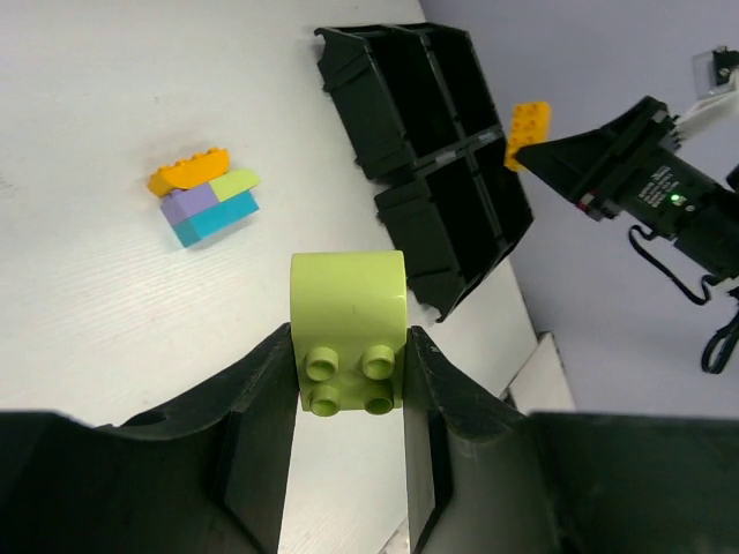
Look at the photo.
If the robot clears objects from right to left in the image, which does it pick first, the lavender brick at x=183, y=204 or the lime green lego at x=348, y=294?

the lime green lego

Which way would a fan aimed from the lime green lego at x=348, y=294 at the lavender brick at x=183, y=204 push the air, left or right as seen by the camera?

left

